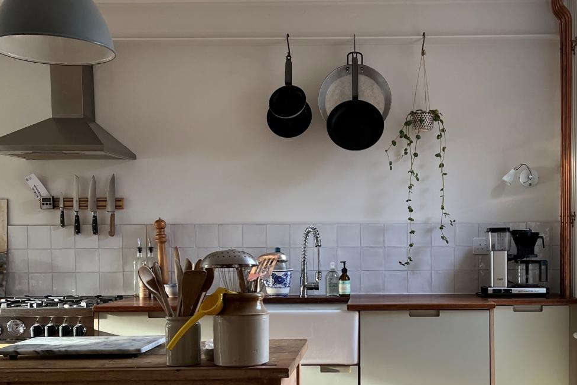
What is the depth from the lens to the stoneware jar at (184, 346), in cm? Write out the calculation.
Opposite edges: (183, 316), (183, 366)
True size across the view: about 12.4 cm
Size in pixels = 366 - 316 = 50 px
Focal length: about 650 px
Depth = focal length * true size / size in pixels = 650 * 12.4 / 50 = 161.2 cm
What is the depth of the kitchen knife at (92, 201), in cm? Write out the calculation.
Opposite edges: (91, 175), (94, 235)
True size across the view: about 34.4 cm
Size in pixels = sqrt((94 - 91)^2 + (235 - 175)^2) = 60 px
Depth = focal length * true size / size in pixels = 650 * 34.4 / 60 = 372.7 cm
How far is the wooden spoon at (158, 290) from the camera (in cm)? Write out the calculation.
Opposite edges: (150, 266), (166, 316)
True size across the view: about 13.6 cm
Size in pixels = sqrt((166 - 150)^2 + (316 - 266)^2) = 52 px
Depth = focal length * true size / size in pixels = 650 * 13.6 / 52 = 170.0 cm
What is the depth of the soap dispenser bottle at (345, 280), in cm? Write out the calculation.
Opposite edges: (344, 261), (344, 295)
True size across the view: about 18.7 cm
Size in pixels = 295 - 261 = 34 px
Depth = focal length * true size / size in pixels = 650 * 18.7 / 34 = 357.5 cm
